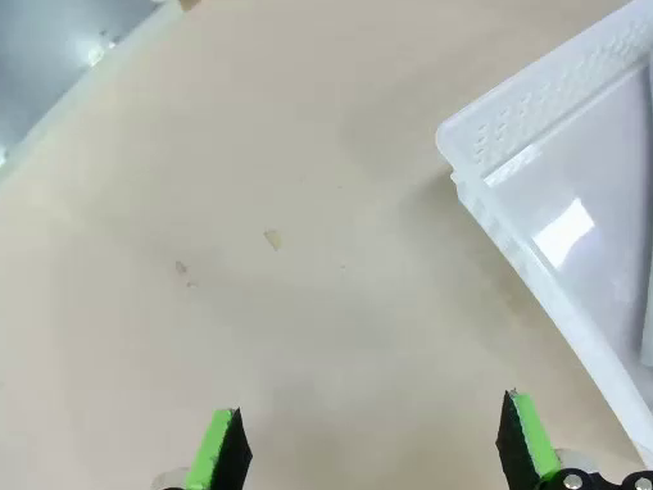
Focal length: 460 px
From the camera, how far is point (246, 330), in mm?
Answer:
Roughly 254 mm.
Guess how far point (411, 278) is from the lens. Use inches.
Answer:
Roughly 9.5 in.
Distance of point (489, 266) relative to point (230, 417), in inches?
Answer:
Roughly 6.3 in.
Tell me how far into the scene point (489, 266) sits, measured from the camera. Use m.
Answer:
Roughly 0.234 m.
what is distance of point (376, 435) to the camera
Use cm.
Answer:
Roughly 22.9 cm.
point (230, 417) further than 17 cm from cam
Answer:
Nope.
